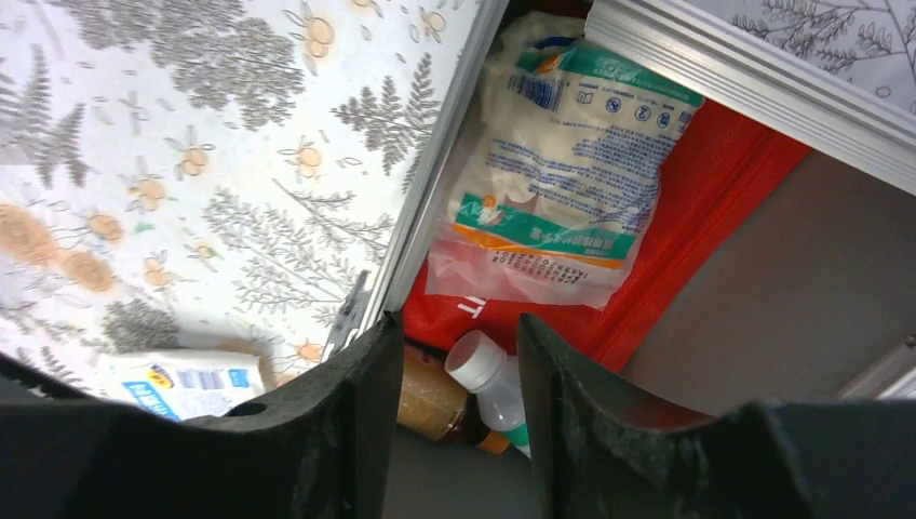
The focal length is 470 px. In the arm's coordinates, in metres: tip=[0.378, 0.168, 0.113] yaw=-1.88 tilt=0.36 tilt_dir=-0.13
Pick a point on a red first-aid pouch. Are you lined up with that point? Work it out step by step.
Red first-aid pouch: pixel (732, 157)
Going straight down, the gripper lands at: (471, 235)
Offset right in the image: about 0.110 m
Offset up in the image: about 0.032 m
Image right, in the arm's axes = (cos(yaw), sin(yaw)) = (cos(-1.88), sin(-1.88)) = (-0.304, -0.953)
Image up, in the arm's axes = (-sin(yaw), cos(yaw)) = (0.953, -0.304)
Move = offset right * image right + offset up * image up = 0.110 * (-0.304, -0.953) + 0.032 * (0.953, -0.304) = (-0.003, -0.115) m
Goal = tip + move = (0.378, 0.168) + (-0.003, -0.115) = (0.375, 0.053) m
Length of the move = sqrt((-0.003)^2 + (-0.115)^2) = 0.115 m
Lined up (within 0.02 m)? 0.115 >= 0.02, so no
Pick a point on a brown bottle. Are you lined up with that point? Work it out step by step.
Brown bottle: pixel (436, 410)
Going straight down, the gripper lands at: (471, 235)
Offset right in the image: about -0.020 m
Offset up in the image: about -0.109 m
Image right, in the arm's axes = (cos(yaw), sin(yaw)) = (cos(-1.88), sin(-1.88)) = (-0.304, -0.953)
Image up, in the arm's axes = (-sin(yaw), cos(yaw)) = (0.953, -0.304)
Move = offset right * image right + offset up * image up = -0.020 * (-0.304, -0.953) + (-0.109) * (0.953, -0.304) = (-0.098, 0.052) m
Goal = tip + move = (0.378, 0.168) + (-0.098, 0.052) = (0.280, 0.220) m
Length of the move = sqrt((-0.098)^2 + 0.052^2) = 0.111 m
Lined up (within 0.02 m)? 0.111 >= 0.02, so no
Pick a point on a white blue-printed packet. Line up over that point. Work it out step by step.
White blue-printed packet: pixel (183, 384)
Going straight down, the gripper lands at: (471, 235)
Offset right in the image: about -0.187 m
Offset up in the image: about -0.123 m
Image right, in the arm's axes = (cos(yaw), sin(yaw)) = (cos(-1.88), sin(-1.88)) = (-0.304, -0.953)
Image up, in the arm's axes = (-sin(yaw), cos(yaw)) = (0.953, -0.304)
Move = offset right * image right + offset up * image up = -0.187 * (-0.304, -0.953) + (-0.123) * (0.953, -0.304) = (-0.060, 0.216) m
Goal = tip + move = (0.378, 0.168) + (-0.060, 0.216) = (0.318, 0.384) m
Length of the move = sqrt((-0.060)^2 + 0.216^2) = 0.224 m
Already lined up (within 0.02 m)? 0.224 >= 0.02, so no
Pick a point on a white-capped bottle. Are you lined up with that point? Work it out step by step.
White-capped bottle: pixel (482, 367)
Going straight down, the gripper lands at: (471, 235)
Offset right in the image: about 0.006 m
Offset up in the image: about -0.080 m
Image right, in the arm's axes = (cos(yaw), sin(yaw)) = (cos(-1.88), sin(-1.88)) = (-0.304, -0.953)
Image up, in the arm's axes = (-sin(yaw), cos(yaw)) = (0.953, -0.304)
Move = offset right * image right + offset up * image up = 0.006 * (-0.304, -0.953) + (-0.080) * (0.953, -0.304) = (-0.078, 0.019) m
Goal = tip + move = (0.378, 0.168) + (-0.078, 0.019) = (0.300, 0.187) m
Length of the move = sqrt((-0.078)^2 + 0.019^2) = 0.080 m
Lined up (within 0.02 m)? 0.080 >= 0.02, so no
